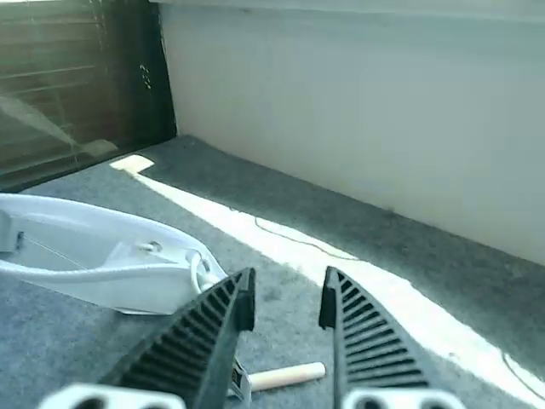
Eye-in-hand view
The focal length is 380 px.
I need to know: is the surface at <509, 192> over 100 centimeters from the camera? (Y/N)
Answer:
N
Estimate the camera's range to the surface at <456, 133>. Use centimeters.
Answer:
41.8 centimeters
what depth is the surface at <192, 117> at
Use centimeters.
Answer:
74.0 centimeters
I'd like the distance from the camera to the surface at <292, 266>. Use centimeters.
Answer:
42.3 centimeters
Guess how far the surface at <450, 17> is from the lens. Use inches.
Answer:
14.2 inches
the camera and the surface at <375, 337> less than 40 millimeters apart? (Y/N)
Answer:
N
